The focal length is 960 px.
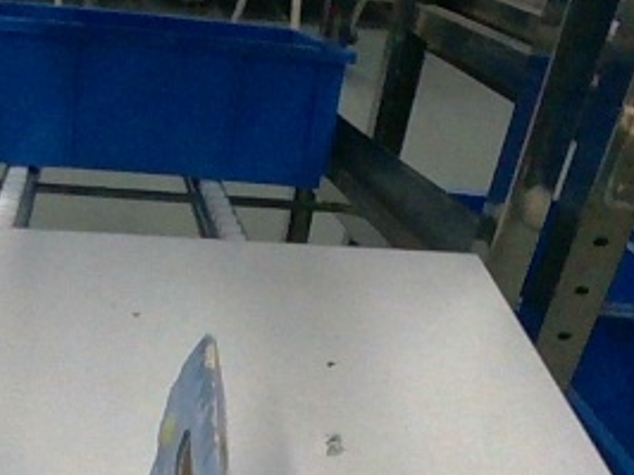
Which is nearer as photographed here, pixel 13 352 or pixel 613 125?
pixel 13 352

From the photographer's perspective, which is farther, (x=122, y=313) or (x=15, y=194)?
(x=15, y=194)

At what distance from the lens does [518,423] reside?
60.7 centimetres

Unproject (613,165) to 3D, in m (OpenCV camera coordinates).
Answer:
(0.234, -0.056, 0.803)

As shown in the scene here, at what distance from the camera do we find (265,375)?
60.4 cm

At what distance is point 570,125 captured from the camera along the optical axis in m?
0.757

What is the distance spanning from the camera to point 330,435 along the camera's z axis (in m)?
0.563

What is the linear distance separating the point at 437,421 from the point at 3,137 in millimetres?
706

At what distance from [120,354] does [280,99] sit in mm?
595

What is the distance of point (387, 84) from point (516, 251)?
65.1 cm

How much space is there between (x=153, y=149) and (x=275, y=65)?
0.172 meters

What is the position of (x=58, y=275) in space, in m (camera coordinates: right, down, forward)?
(-0.184, 0.027, 0.662)

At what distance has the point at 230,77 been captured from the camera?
111.7cm

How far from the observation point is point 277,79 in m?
1.128

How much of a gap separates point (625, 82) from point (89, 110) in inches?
23.54

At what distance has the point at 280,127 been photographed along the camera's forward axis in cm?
114.8

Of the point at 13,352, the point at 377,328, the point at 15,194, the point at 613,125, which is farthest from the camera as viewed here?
the point at 15,194

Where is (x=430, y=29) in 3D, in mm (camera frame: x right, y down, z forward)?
(145, -272, 1306)

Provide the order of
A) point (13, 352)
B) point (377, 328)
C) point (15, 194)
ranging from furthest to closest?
point (15, 194) → point (377, 328) → point (13, 352)

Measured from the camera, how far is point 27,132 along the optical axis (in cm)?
109.9

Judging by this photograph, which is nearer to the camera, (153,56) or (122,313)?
(122,313)

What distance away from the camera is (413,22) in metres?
1.349

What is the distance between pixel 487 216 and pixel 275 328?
233 millimetres
